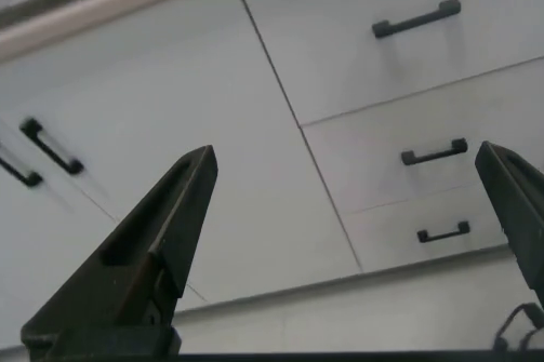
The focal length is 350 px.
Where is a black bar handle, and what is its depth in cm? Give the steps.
Pixel: (384, 28)
Opposite edges: (373, 32), (460, 4)
Size in pixels = √((460 - 373)² + (32 - 4)²) = 91 px
Physical size ≈ 10.1 cm
Distance = focal length × physical size / size in pixels = 350 × 10.1 / 91 = 38.8 cm
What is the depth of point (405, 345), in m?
0.777
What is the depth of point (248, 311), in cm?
94.5
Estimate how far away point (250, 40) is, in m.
0.412
